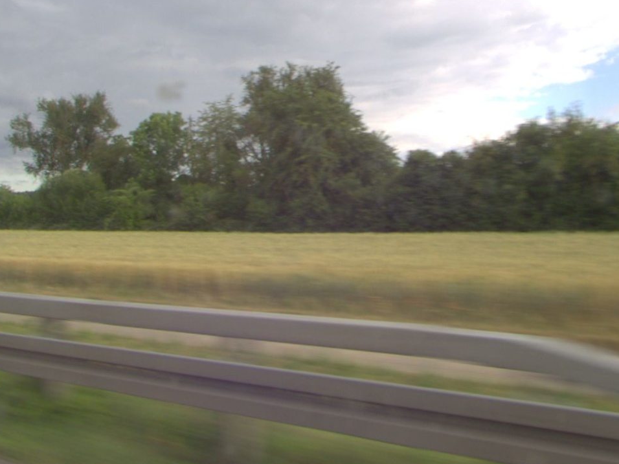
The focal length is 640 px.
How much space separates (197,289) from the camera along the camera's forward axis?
17.6 metres

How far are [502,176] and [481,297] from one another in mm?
23903

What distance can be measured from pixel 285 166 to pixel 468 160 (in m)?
13.2

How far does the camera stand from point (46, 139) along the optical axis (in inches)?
2918

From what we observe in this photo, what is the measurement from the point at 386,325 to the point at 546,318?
10.1ft

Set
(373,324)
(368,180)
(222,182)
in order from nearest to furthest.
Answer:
(373,324) → (368,180) → (222,182)

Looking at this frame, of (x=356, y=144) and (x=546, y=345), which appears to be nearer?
(x=546, y=345)

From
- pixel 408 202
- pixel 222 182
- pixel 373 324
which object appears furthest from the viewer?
pixel 222 182

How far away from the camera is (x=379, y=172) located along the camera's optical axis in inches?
1715

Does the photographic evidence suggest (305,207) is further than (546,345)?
Yes

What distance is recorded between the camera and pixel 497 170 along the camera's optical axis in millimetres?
35497

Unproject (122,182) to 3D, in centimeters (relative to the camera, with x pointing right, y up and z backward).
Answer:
(-1744, 451, -5976)

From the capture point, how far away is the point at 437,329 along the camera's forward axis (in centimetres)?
1234

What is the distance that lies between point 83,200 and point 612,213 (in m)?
41.7

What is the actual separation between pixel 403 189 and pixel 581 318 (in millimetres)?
26335

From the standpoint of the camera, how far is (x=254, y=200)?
44.8 m

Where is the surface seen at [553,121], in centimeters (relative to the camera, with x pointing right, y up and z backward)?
(1327, 577, -3419)

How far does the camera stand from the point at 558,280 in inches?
512

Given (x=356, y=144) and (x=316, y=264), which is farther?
(x=356, y=144)

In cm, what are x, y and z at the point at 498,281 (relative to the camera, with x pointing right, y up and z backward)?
(398, -100, -1334)

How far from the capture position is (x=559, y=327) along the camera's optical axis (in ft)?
38.3

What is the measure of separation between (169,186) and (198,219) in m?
14.5

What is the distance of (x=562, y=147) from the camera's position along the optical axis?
110 feet
